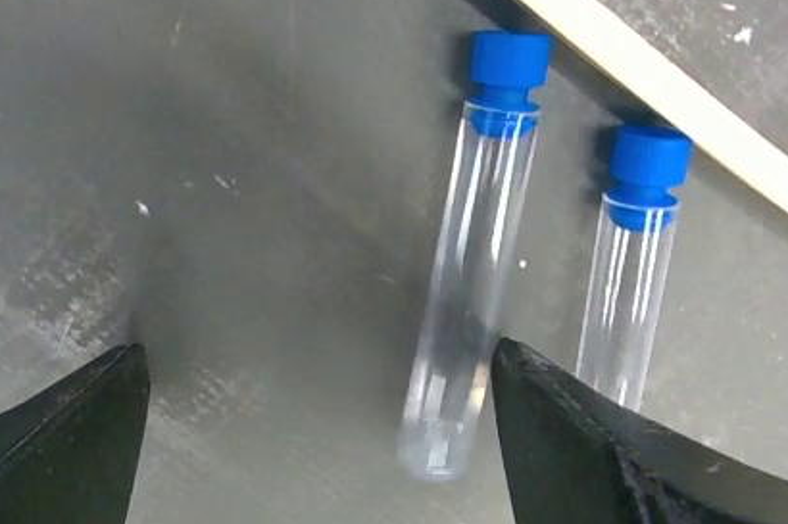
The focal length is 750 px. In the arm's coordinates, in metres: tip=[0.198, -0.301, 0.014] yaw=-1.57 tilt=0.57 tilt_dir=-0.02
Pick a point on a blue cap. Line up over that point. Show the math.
Blue cap: pixel (508, 58)
Going straight down, the gripper lands at: (316, 357)
Error right in the image ≈ 0.032 m
Error up in the image ≈ 0.058 m
Image right, in the arm's axes = (cos(yaw), sin(yaw)) = (cos(-1.57), sin(-1.57)) = (0.001, -1.000)
Image up, in the arm's axes = (-sin(yaw), cos(yaw)) = (1.000, 0.001)
Move = error right * image right + error up * image up = 0.032 * (0.001, -1.000) + 0.058 * (1.000, 0.001) = (0.058, -0.032) m
New position = tip + move = (0.198, -0.301) + (0.058, -0.032) = (0.256, -0.333) m
Length of the move = sqrt(0.058^2 + (-0.032)^2) = 0.066 m
Lined up already (within 0.02 m)? 0.066 >= 0.02, so no
